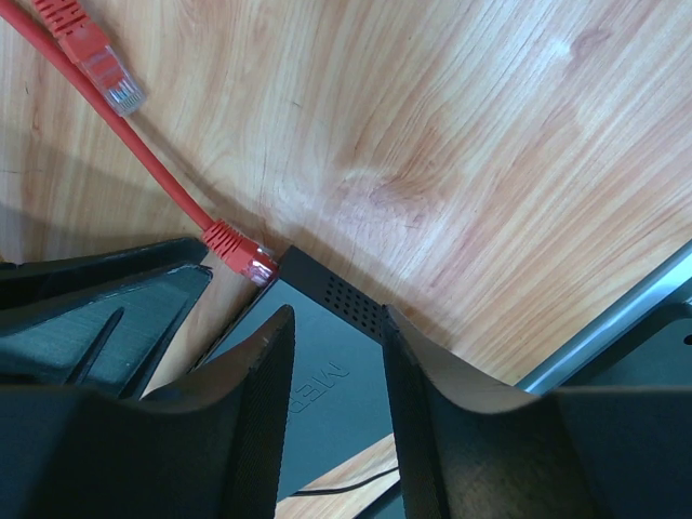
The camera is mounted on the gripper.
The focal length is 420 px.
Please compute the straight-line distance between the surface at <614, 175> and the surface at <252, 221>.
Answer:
about 14.5 cm
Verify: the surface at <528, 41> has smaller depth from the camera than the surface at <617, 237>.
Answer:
yep
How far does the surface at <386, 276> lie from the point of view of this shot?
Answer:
about 19.2 cm
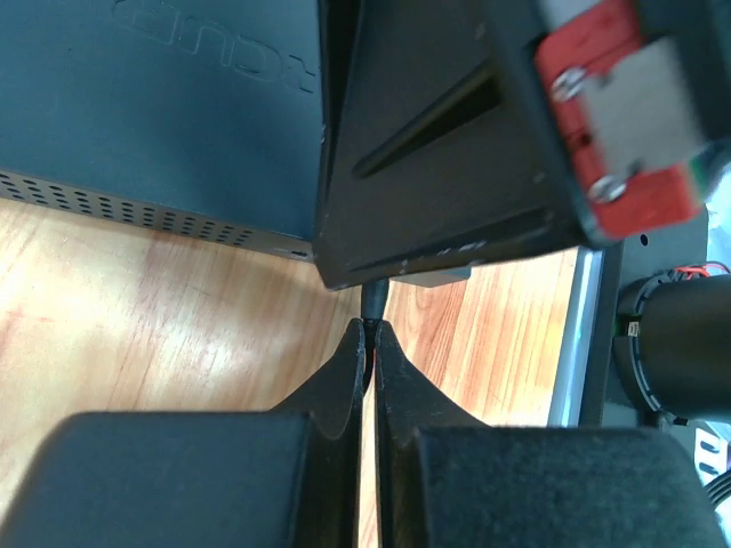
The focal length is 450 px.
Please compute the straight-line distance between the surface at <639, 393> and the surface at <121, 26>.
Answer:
about 22.9 cm
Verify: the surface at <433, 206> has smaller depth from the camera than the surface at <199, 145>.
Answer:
yep
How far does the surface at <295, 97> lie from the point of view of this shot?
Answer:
about 12.9 cm
